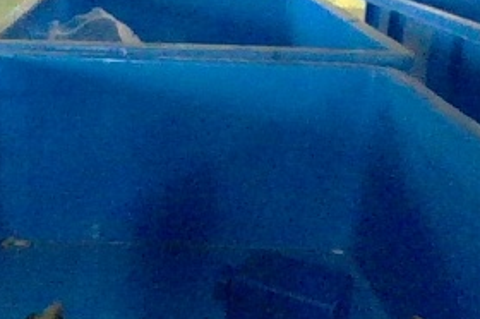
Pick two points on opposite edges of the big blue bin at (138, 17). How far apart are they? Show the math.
Physical size ≈ 34.4 cm
Edges: (14, 12), (368, 27)
Size in pixels = √((368 - 14)² + (27 - 12)²) = 354 px
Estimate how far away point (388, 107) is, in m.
0.49
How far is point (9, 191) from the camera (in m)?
0.55
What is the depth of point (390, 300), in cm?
47.9
